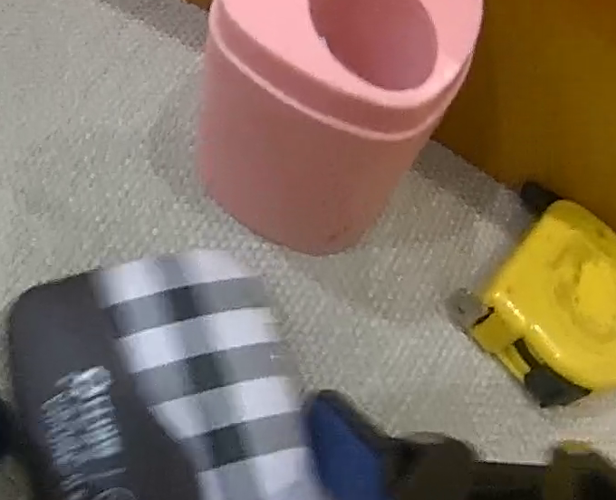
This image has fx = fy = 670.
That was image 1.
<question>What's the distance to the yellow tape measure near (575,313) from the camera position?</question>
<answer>Around 17.4 centimeters.</answer>
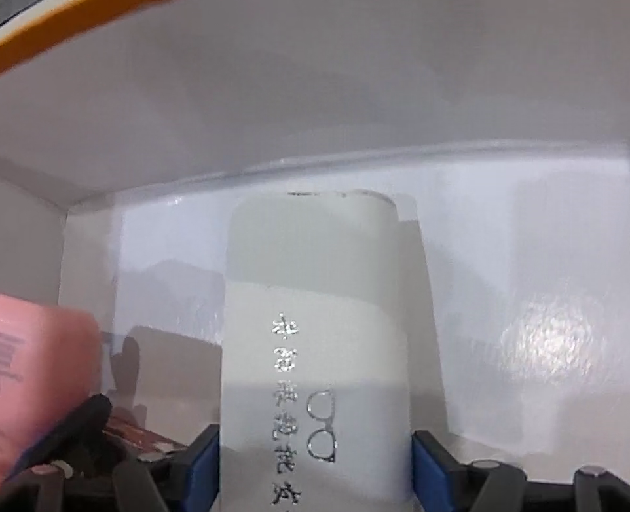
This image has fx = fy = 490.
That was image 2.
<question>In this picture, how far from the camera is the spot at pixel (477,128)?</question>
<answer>Around 16.0 centimeters.</answer>
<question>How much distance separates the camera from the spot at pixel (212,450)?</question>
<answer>Around 10.8 centimeters.</answer>
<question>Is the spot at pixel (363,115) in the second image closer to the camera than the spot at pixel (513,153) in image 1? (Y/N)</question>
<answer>Y.</answer>
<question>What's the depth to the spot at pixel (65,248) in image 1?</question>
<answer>Around 16.9 centimeters.</answer>
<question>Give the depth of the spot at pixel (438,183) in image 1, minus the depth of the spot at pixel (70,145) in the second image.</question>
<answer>3.7 centimeters.</answer>
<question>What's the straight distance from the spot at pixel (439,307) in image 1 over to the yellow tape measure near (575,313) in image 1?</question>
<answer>Around 3.9 centimeters.</answer>
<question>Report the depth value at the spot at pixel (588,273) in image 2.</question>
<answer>Around 15.3 centimeters.</answer>
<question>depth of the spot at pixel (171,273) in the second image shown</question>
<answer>Around 19.5 centimeters.</answer>
